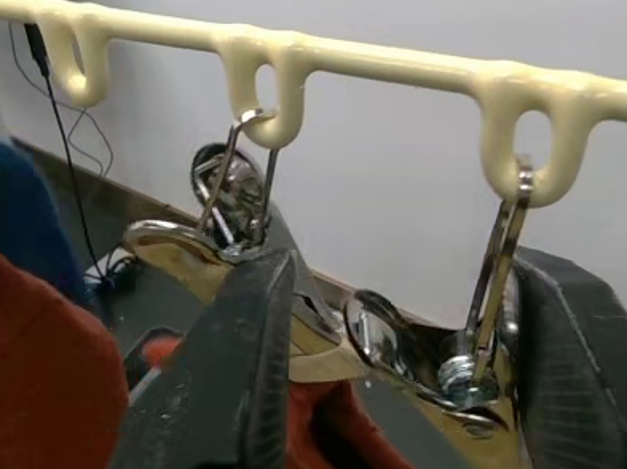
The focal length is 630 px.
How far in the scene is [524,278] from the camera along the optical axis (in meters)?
0.085

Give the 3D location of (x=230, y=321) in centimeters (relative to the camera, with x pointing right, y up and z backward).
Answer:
(-1.0, -1.0, -7.6)

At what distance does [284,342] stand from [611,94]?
5.3 centimetres

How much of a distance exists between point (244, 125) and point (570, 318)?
0.055 metres

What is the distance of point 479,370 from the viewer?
8.8cm

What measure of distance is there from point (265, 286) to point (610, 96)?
5.1cm

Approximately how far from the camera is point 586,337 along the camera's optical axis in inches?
2.74

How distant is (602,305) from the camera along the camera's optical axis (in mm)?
75

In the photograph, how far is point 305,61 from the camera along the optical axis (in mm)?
92

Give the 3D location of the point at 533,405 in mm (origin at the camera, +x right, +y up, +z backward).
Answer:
(30, -23, -85)

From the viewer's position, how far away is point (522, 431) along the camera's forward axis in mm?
92

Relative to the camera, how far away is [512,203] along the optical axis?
0.292ft

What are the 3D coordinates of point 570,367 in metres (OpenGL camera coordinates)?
(0.030, -0.015, -0.071)

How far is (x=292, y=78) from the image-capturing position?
0.308 ft

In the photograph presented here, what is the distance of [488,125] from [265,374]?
4.5cm

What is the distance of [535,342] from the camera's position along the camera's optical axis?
0.083 meters
